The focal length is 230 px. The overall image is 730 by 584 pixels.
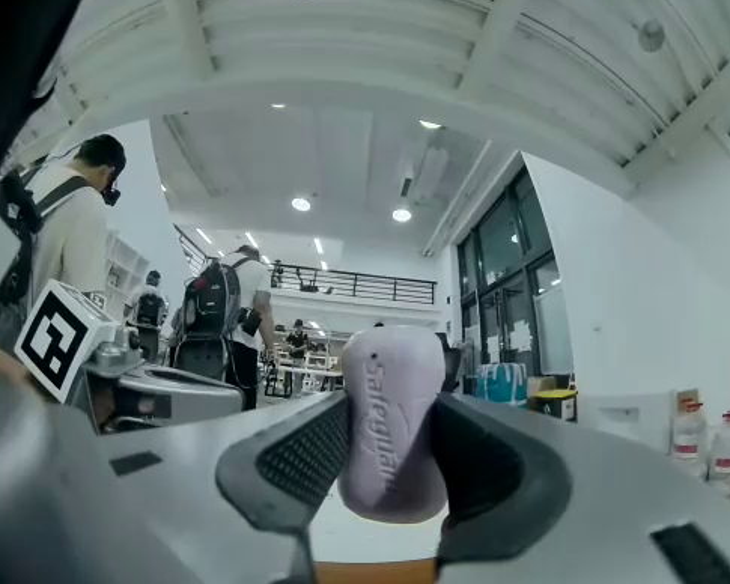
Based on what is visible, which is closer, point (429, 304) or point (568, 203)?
point (568, 203)

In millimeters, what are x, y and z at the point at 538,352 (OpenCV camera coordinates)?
(2527, 950, 2748)

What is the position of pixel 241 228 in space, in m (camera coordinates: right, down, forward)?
(-4.212, -2.095, 7.216)

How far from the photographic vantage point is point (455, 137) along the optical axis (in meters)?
3.679

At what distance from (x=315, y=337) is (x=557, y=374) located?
18.365 ft

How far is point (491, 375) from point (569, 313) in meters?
1.196

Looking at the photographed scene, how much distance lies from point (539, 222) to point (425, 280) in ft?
12.558

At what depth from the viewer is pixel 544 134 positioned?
111.5 cm

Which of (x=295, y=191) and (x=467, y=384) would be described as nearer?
(x=467, y=384)

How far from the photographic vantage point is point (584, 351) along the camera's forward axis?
1.737m

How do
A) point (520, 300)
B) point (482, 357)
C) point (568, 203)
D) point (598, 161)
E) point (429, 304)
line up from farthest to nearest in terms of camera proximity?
point (429, 304), point (482, 357), point (520, 300), point (568, 203), point (598, 161)

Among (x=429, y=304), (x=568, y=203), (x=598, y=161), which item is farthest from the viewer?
(x=429, y=304)

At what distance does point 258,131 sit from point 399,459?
584.6 centimetres

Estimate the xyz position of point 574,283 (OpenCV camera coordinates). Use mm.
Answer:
(2372, -67, 1956)

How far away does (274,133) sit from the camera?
13.631 feet

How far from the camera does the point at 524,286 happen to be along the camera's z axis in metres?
3.153

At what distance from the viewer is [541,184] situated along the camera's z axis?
2.487 meters

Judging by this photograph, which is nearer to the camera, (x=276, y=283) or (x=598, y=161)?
(x=598, y=161)

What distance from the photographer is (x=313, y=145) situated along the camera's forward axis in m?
4.394

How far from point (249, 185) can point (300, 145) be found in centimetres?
213.6

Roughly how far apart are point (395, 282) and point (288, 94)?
5.548 m

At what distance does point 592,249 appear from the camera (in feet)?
5.590

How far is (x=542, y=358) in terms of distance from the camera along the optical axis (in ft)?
8.808
